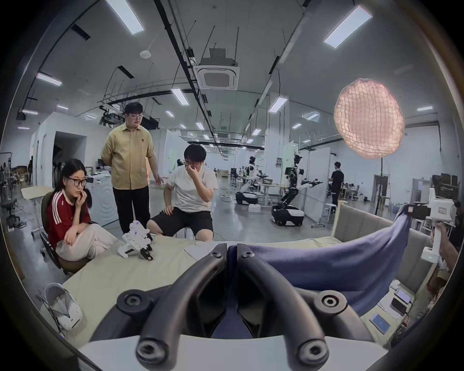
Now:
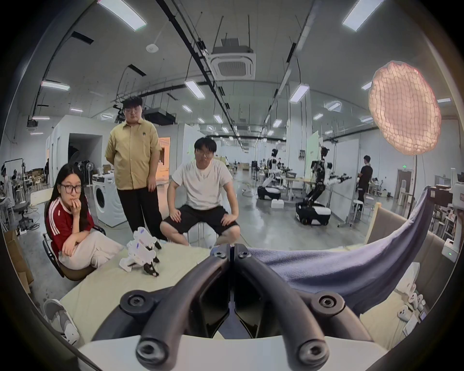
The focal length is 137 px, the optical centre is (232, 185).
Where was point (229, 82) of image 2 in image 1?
[212, 91]
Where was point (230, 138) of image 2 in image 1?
[211, 144]
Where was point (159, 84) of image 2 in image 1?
[145, 88]
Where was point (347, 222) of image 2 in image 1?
[320, 223]
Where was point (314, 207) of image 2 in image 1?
[288, 210]
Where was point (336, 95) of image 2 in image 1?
[314, 106]
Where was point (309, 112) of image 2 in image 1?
[287, 122]
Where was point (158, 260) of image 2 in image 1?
[151, 249]
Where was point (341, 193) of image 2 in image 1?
[314, 197]
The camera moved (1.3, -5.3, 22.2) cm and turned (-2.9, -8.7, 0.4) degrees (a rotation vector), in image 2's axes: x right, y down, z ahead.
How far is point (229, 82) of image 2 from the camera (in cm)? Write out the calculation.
Same point in image 1: (212, 91)
Lens distortion: too large to triangulate
Depth ≈ 508.0 cm
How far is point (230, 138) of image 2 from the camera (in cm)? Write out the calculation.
Same point in image 1: (211, 144)
Lens distortion: small
Without the rotation = (211, 144) rotated by (2.9, 8.7, -0.4) degrees = (231, 137)
Shift in x = 231 - 230 = 1 px, too small to triangulate
Depth ≈ 712.9 cm
